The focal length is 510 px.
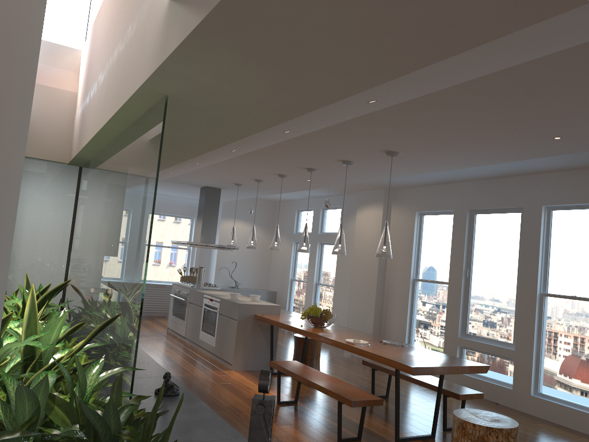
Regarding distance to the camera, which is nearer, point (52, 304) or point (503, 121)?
point (503, 121)

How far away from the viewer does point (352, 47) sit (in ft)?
6.45

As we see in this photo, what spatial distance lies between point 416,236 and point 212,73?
226 inches

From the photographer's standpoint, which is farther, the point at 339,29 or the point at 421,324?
the point at 421,324

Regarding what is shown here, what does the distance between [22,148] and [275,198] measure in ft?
29.8

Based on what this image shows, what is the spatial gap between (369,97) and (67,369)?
2235 mm

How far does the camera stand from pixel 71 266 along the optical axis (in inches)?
217

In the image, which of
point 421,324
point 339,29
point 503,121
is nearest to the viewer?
point 339,29

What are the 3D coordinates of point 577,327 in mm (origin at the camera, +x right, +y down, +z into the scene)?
(2986, 1127, 5388)

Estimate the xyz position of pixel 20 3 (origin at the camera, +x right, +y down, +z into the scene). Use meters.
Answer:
(-0.96, -0.76, 1.79)

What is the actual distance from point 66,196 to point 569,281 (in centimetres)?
569

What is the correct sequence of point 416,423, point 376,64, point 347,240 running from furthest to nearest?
point 347,240 → point 416,423 → point 376,64

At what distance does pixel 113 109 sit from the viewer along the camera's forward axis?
3397mm

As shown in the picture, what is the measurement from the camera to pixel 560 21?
5.56ft

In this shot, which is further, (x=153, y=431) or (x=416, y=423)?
(x=416, y=423)

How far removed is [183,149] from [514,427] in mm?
3322

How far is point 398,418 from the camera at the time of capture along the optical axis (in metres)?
4.29

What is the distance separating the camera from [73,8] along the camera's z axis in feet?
23.4

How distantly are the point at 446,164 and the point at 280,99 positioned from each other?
2866mm

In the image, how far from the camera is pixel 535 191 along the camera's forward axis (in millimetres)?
5924

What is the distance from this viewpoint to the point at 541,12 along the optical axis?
1.58m

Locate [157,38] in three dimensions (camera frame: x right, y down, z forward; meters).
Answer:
(-0.66, -0.88, 2.47)

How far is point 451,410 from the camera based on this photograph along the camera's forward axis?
550cm
